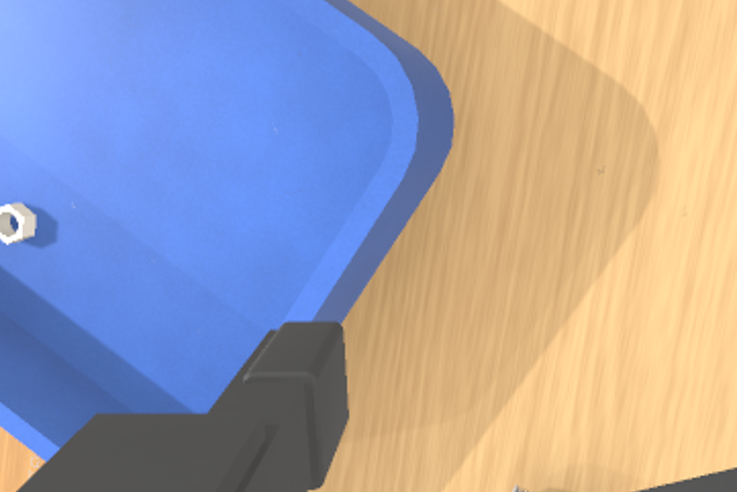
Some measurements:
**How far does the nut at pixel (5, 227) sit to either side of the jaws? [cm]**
Left 15.7 centimetres

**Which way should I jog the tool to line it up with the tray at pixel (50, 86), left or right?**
Left

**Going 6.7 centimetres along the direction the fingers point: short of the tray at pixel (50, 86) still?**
Yes

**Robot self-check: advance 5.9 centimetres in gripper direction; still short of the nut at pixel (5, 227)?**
Yes

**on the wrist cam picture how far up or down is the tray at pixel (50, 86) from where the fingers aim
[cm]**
Up 3.9 centimetres

